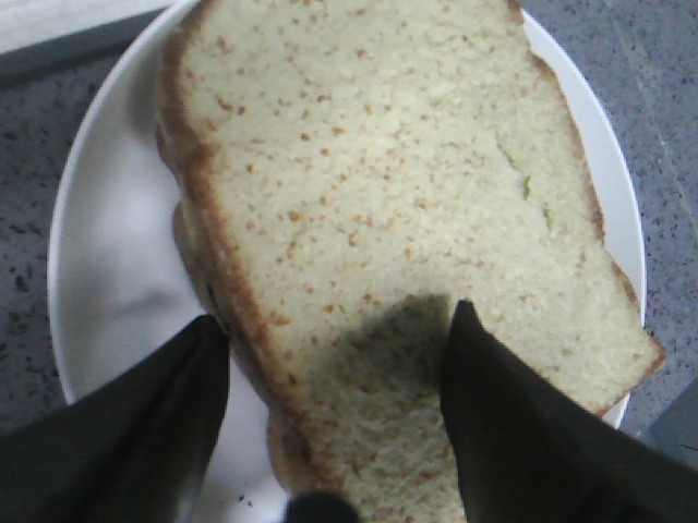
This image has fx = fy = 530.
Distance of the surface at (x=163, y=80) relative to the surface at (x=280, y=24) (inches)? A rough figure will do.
Best guess: 1in.
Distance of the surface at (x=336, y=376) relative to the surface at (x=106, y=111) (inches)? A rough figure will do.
Best guess: 3in.
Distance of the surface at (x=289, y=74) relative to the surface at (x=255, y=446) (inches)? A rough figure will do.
Best guess: 4in.
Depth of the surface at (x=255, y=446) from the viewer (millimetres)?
I'd estimate 141mm.
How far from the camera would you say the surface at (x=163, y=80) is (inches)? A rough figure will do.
Looks like 4in.
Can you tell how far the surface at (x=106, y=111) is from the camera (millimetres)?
I'd say 117mm.
